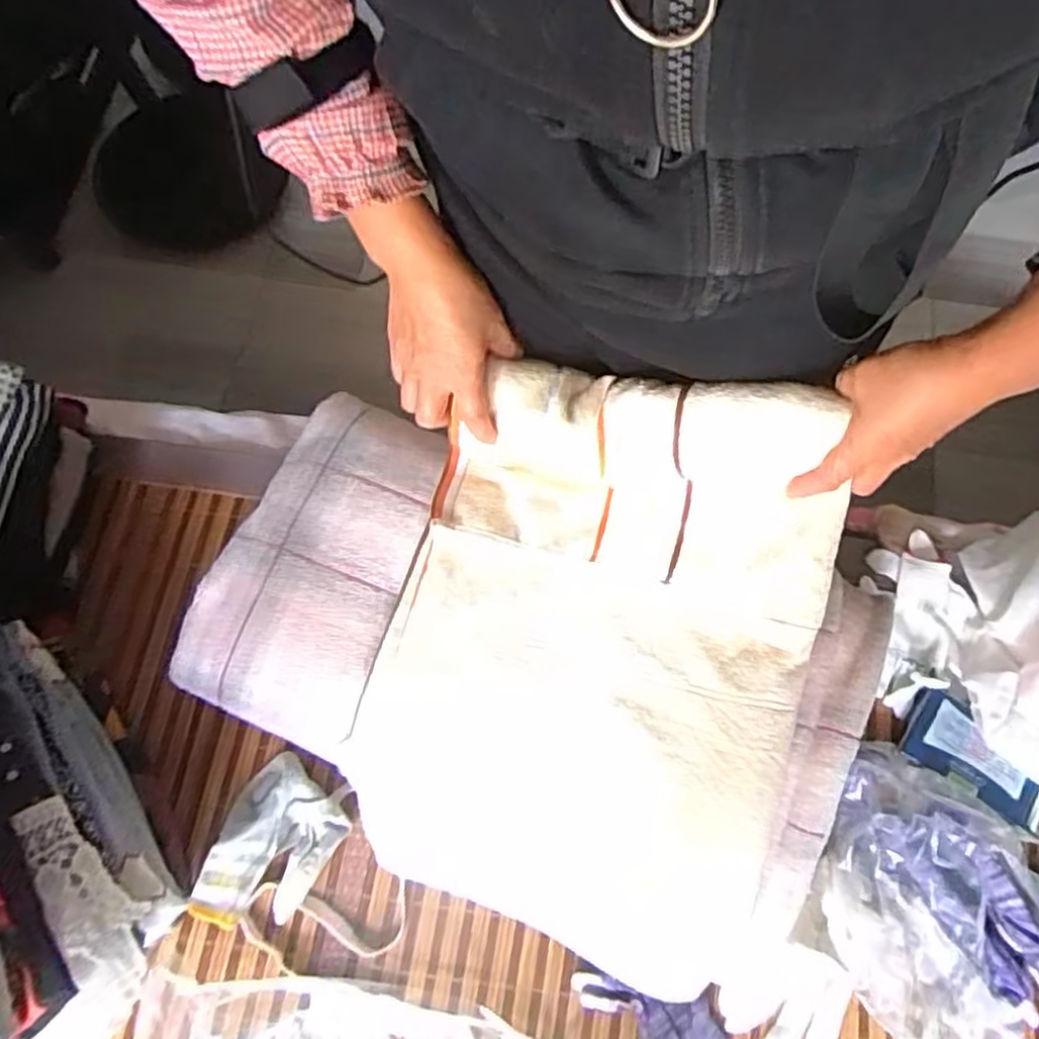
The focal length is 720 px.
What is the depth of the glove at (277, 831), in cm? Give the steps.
Opposite edges: (298, 756), (192, 912)
True size ≈ 15.8 cm
Size in the image = √((298 - 192)² + (912 - 756)²) = 189 px
Distance = focal length · true size / size in the image = 720 · 15.8 / 189 = 60.2 cm
